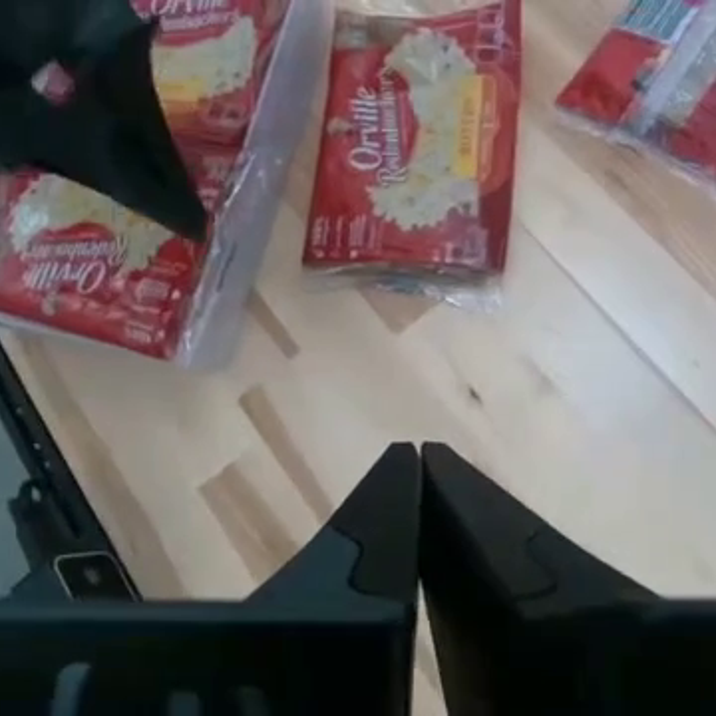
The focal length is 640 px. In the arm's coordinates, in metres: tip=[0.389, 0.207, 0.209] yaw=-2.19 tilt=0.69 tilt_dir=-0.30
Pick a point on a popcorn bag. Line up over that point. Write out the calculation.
Popcorn bag: at (414, 172)
Spot straight below the gripper: (485, 522)
Gap right in the image ≈ -0.027 m
Gap up in the image ≈ 0.185 m
Image right, in the arm's axes = (cos(yaw), sin(yaw)) = (cos(-2.19), sin(-2.19)) = (-0.580, -0.814)
Image up, in the arm's axes = (-sin(yaw), cos(yaw)) = (0.814, -0.580)
Move = gap right × image right + gap up × image up = -0.027 × (-0.580, -0.814) + 0.185 × (0.814, -0.580) = (0.166, -0.085) m
Target = tip + move = (0.389, 0.207) + (0.166, -0.085) = (0.555, 0.122) m
Distance to move = √(0.166² + (-0.085)²) = 0.186 m
Lined up to begin with (within 0.02 m)? 0.186 ≥ 0.02, so no
